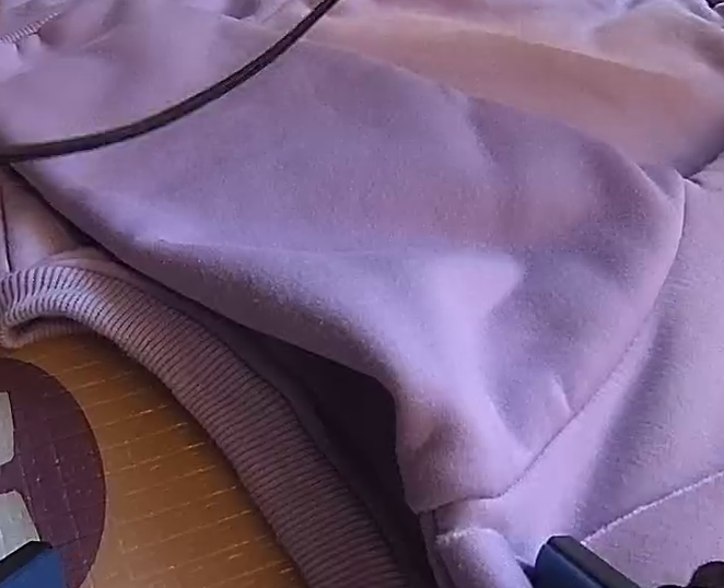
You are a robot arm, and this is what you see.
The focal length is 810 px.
Of point (463, 514) and the lilac sweatshirt at (417, 196), the one in front from the camera's view is point (463, 514).
Relative to the camera, point (394, 450) sits at a depth of 7.3 in.
Point (105, 327) is at a depth of 8.3 in.
The camera is separated from point (409, 343) by 7.4 in.
Looking through the camera, point (314, 197) is about 9.6 in away.
When point (30, 479) and point (676, 180) are compared by camera distance, the farther is point (676, 180).
